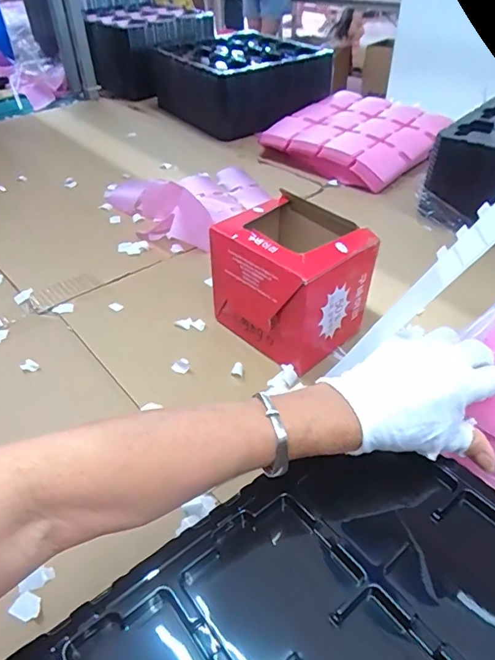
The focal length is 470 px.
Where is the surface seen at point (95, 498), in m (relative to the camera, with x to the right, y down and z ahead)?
(-0.086, 0.095, 0.266)

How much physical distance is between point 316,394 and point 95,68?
4.777ft

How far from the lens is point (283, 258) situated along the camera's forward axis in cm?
49.4

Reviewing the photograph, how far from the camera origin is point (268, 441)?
1.013 ft

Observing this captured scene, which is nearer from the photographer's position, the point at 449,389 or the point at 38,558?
the point at 38,558

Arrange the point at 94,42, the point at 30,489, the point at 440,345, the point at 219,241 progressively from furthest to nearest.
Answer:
1. the point at 94,42
2. the point at 219,241
3. the point at 440,345
4. the point at 30,489

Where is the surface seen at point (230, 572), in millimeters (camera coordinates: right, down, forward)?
(-14, 200, 390)

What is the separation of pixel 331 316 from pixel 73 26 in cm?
141.1

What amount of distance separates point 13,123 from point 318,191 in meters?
0.809

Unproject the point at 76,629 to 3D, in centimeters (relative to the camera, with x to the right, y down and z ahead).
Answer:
(-10.4, 18.2, 28.7)

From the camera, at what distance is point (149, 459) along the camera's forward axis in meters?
0.280

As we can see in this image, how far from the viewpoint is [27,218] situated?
1.044 m

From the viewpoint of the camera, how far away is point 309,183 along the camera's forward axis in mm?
948

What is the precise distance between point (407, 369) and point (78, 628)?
281 mm

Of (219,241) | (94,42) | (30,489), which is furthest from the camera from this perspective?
(94,42)

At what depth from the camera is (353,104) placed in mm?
1099

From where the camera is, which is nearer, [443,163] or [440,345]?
[440,345]

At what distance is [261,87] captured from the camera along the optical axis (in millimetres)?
1099

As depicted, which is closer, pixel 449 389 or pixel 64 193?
pixel 449 389

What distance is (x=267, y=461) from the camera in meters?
0.317

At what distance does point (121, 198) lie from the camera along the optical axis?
897 millimetres

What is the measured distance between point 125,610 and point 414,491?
0.241m

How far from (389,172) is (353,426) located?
727 mm
